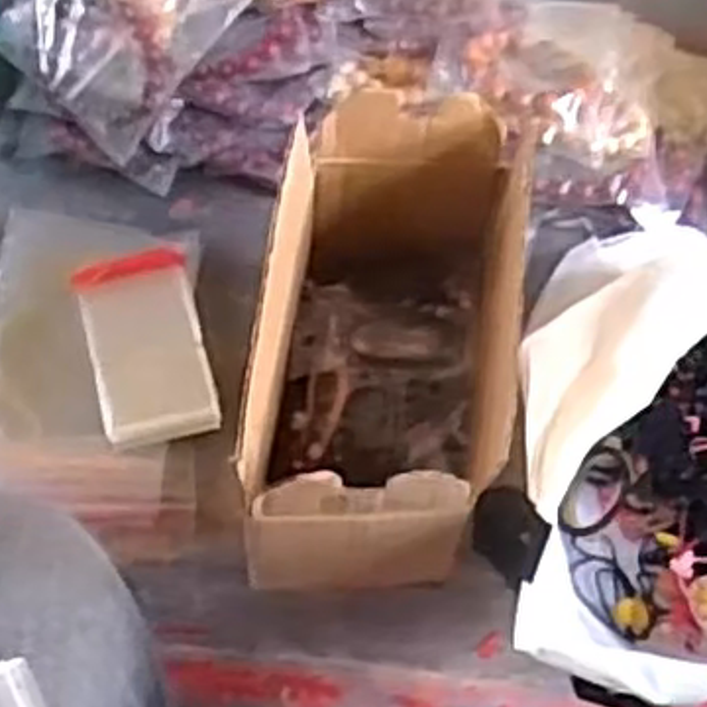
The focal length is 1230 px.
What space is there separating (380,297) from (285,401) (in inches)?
3.30

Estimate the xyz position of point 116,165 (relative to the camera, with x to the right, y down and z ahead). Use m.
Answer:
(-0.149, -0.118, 0.775)

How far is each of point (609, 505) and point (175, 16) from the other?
386 mm

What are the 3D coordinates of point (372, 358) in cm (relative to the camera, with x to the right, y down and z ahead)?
(1.0, 0.3, 66.2)

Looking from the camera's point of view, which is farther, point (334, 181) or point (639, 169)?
point (639, 169)

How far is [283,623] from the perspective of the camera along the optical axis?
0.765 metres

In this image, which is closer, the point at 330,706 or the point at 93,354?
the point at 93,354

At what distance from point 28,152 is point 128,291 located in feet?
0.419

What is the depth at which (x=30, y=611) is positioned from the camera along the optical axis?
0.402m

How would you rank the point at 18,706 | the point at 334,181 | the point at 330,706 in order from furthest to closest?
1. the point at 330,706
2. the point at 334,181
3. the point at 18,706

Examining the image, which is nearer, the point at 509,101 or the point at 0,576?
the point at 0,576

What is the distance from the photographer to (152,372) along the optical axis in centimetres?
72.2

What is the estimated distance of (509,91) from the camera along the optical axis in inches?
28.77

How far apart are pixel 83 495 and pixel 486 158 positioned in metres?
0.290

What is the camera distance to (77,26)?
2.438 ft

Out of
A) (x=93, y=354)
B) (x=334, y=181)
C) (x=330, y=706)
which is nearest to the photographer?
(x=334, y=181)

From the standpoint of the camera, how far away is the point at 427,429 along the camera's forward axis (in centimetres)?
65.6

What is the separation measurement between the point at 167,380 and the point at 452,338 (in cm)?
17.3

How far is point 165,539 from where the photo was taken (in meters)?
0.689

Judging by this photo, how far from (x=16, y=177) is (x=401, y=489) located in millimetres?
392

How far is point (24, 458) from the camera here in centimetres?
69.7

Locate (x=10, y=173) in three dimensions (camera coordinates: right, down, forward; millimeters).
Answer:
(-221, -116, 800)

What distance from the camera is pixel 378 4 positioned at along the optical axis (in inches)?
28.75
